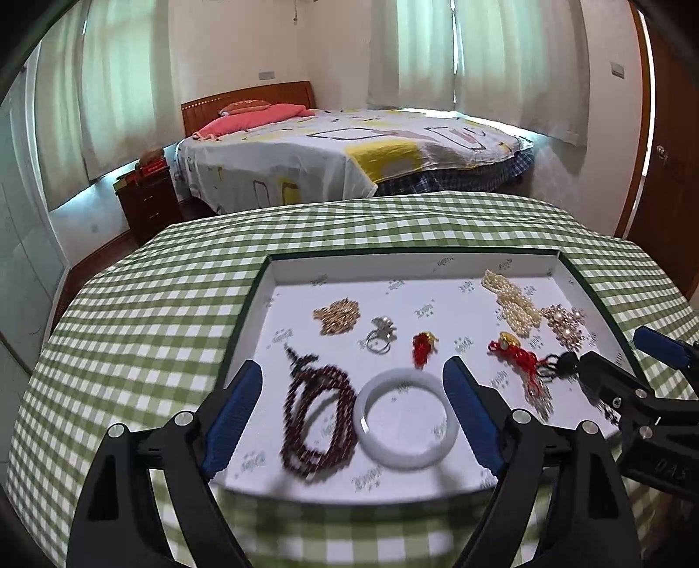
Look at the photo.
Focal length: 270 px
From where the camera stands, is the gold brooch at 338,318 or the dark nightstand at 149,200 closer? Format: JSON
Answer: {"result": "gold brooch"}
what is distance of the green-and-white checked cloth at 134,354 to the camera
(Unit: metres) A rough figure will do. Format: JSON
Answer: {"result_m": 0.20}
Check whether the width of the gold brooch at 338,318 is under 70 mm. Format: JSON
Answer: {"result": true}
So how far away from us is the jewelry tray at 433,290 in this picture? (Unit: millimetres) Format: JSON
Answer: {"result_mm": 252}
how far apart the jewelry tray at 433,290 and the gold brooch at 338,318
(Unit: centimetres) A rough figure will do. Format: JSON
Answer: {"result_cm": 10}
